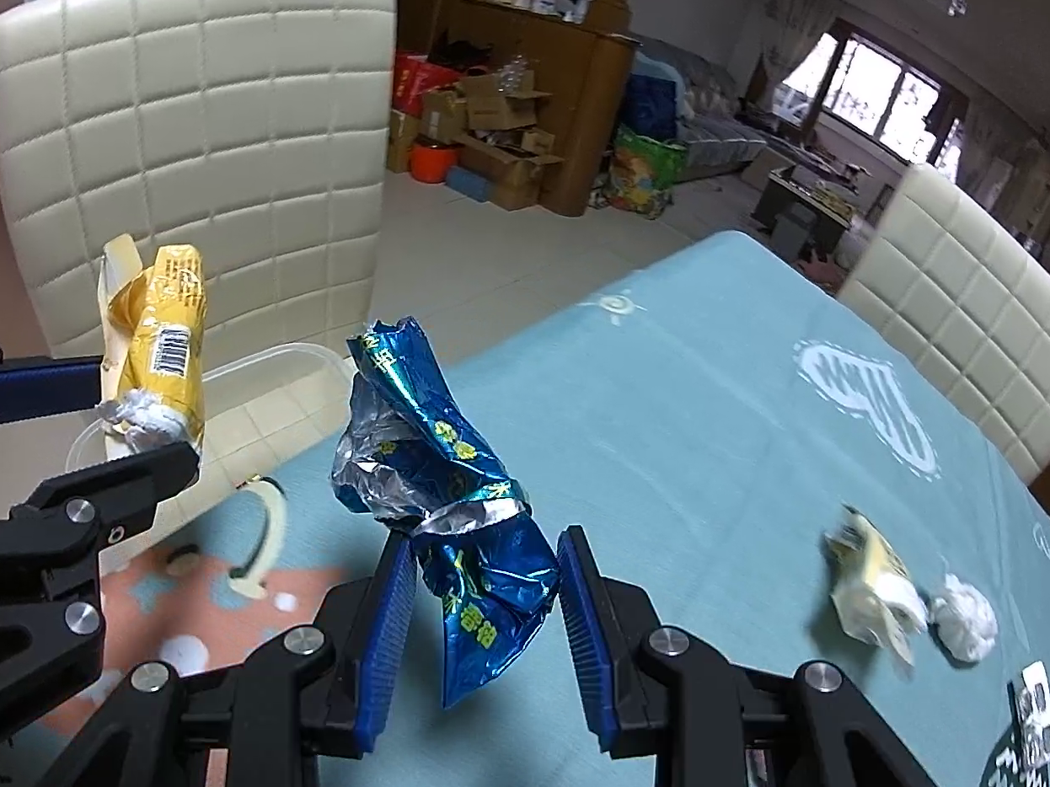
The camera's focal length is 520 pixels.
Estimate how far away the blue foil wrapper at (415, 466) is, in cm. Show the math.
Real size ≈ 8.6 cm
Opposite edges: (350, 340), (515, 660)
Apparent size = √((515 − 350)² + (660 − 340)²) = 360 px
Distance from the camera = focal length × real size ÷ apparent size = 520 × 8.6 ÷ 360 = 12.4 cm
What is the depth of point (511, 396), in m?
0.255
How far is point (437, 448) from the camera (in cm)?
11.8
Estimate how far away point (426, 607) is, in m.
0.174
